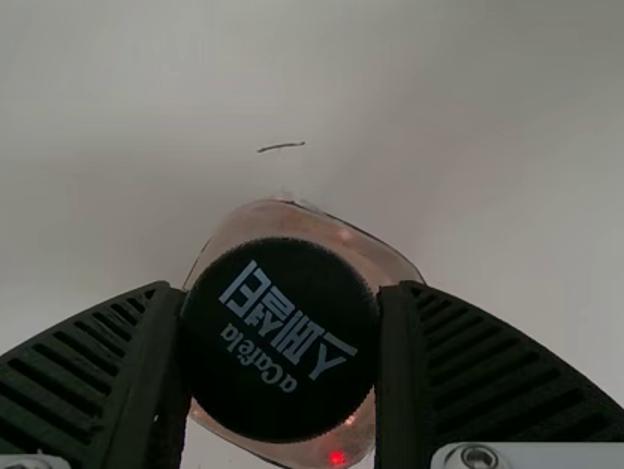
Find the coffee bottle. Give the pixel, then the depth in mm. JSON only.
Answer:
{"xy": [280, 340], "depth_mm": 113}

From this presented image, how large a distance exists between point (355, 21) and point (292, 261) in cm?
20.5

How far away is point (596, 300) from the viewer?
26.7cm

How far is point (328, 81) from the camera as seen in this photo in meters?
0.284

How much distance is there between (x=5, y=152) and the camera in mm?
286

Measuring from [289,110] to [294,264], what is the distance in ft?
0.591

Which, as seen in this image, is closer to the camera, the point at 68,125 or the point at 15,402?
the point at 15,402

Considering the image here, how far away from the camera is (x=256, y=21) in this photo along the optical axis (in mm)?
289

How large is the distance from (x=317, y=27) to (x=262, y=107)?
4.8 cm

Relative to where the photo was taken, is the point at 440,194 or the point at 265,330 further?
the point at 440,194

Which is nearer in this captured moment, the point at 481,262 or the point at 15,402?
the point at 15,402

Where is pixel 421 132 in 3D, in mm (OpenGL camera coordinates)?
(52, 49, -280)

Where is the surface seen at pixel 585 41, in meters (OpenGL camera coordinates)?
(0.134, 0.094, -0.282)

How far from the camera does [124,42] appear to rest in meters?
0.291

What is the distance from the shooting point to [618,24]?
282 millimetres

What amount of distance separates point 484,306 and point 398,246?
48 millimetres

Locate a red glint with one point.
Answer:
[338, 460]

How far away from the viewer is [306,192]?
0.278 m

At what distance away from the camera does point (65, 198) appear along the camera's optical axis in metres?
0.282
